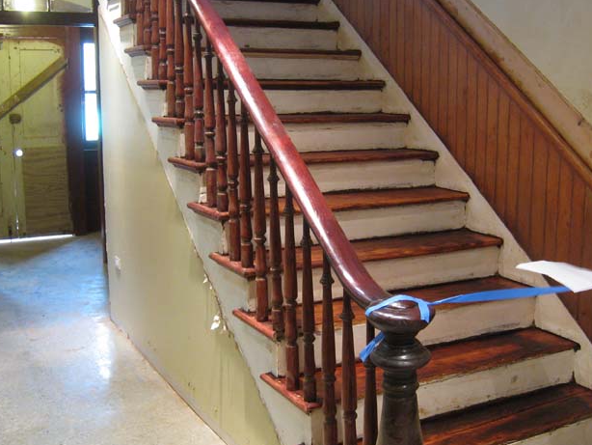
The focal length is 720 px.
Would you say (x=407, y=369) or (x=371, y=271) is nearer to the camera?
(x=407, y=369)

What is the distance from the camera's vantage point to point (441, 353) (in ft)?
8.52

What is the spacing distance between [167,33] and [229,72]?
0.75 m

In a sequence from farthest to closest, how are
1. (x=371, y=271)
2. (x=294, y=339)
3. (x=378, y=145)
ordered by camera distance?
(x=378, y=145) → (x=371, y=271) → (x=294, y=339)

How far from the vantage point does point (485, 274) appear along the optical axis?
3037 millimetres

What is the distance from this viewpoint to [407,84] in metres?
3.56

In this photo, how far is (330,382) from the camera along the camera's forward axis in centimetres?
213

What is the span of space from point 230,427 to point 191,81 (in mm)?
1436

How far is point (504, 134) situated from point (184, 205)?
141 centimetres

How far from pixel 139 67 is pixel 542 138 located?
195 centimetres

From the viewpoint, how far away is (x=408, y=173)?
10.9 feet

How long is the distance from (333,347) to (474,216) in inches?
51.9

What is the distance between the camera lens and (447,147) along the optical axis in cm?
333

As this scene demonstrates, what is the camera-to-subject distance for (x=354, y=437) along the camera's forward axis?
205 cm

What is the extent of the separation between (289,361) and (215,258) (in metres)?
0.62

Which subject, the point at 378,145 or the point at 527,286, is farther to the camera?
the point at 378,145

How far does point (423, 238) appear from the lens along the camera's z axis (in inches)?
120

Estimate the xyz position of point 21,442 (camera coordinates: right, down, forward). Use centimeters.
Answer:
(-118, 95, 312)

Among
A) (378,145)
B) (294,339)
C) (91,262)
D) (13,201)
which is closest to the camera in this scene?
(294,339)

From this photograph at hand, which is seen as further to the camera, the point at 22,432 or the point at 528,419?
the point at 22,432

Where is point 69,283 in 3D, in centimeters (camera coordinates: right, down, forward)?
(-185, 50, 591)

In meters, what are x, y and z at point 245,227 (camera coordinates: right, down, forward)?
(-0.18, 0.02, 2.54)

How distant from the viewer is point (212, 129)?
2.78m
